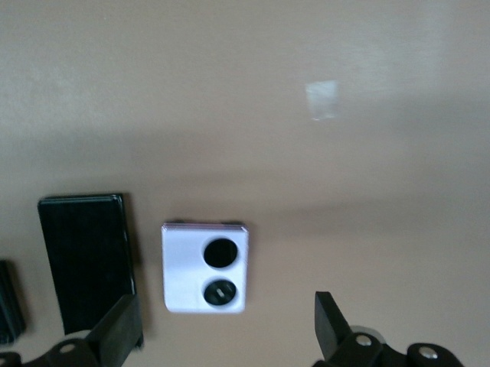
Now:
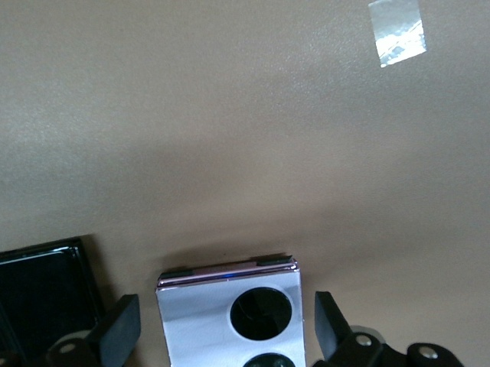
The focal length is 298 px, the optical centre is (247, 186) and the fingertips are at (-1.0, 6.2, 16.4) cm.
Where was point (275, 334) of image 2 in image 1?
[226, 265]
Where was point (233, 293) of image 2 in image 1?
[206, 238]
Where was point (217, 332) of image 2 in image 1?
[193, 259]
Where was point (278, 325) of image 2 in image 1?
[228, 260]
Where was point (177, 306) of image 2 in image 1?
[172, 241]
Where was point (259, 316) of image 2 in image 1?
[219, 254]
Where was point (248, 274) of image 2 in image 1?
[217, 229]
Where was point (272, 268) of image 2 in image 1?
[231, 228]
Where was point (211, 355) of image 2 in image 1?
[188, 273]
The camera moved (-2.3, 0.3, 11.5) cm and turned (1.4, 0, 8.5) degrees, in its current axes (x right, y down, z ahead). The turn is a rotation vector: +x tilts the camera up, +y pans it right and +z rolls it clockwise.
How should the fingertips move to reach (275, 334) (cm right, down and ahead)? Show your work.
Same point in image 1: (226, 265)
Lens distortion: small
Without the rotation = (226, 265) rotated by (-1.4, 0, -8.5) degrees = (238, 275)
Parallax in y = 275 - 334 = -59 px
Pixels from centre = 275 - 186 = 89 px
Depth = (focal length * move down - pixels from centre * move ahead) / parallax = (298 * 0.3 - 89 * 11.5) / (-59) = (89.4 - 1023.5) / (-59) = -934.1 / (-59) = 15.8 cm
Right of the camera = (x - centre x) * depth / focal length = (275 - 247) * 15.8 / 298 = 1.5 cm
Down from the camera = (y - centre y) * depth / focal length = (334 - 186) * 15.8 / 298 = 7.8 cm
Offset = (right, down, depth) - fingertips = (1.5, 7.8, 15.8) - (-1.0, 6.2, 16.4) = (2.5, 1.6, -0.6) cm
Would the fingertips close on that exact spot? maybe
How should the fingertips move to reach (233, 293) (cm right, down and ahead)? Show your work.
Same point in image 1: (206, 238)
Lens distortion: small
Without the rotation = (206, 238) rotated by (-1.4, 0, -8.5) degrees = (215, 251)
Parallax in y = 251 - 293 = -42 px
Pixels from centre = 251 - 186 = 65 px
Depth = (focal length * move down - pixels from centre * move ahead) / parallax = (298 * 0.3 - 65 * 11.5) / (-42) = (89.4 - 747.5) / (-42) = -658.1 / (-42) = 15.7 cm
Right of the camera = (x - centre x) * depth / focal length = (233 - 247) * 15.7 / 298 = -0.7 cm
Down from the camera = (y - centre y) * depth / focal length = (293 - 186) * 15.7 / 298 = 5.6 cm
Offset = (right, down, depth) - fingertips = (-0.7, 5.6, 15.7) - (-1.0, 6.2, 16.4) = (0.3, -0.6, -0.7) cm
Would the fingertips close on that exact spot? yes
